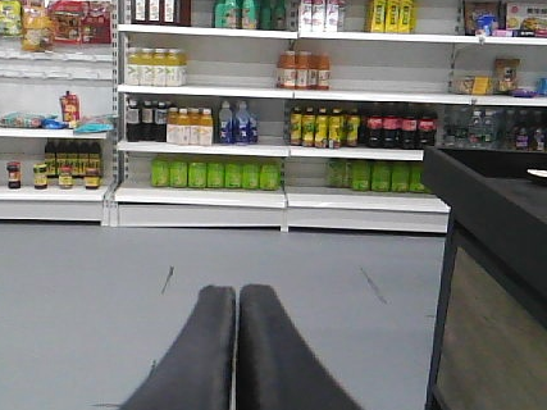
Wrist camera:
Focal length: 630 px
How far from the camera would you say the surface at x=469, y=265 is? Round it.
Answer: ~1.5 meters
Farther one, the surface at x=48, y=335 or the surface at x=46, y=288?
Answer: the surface at x=46, y=288
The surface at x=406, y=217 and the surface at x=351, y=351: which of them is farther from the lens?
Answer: the surface at x=406, y=217
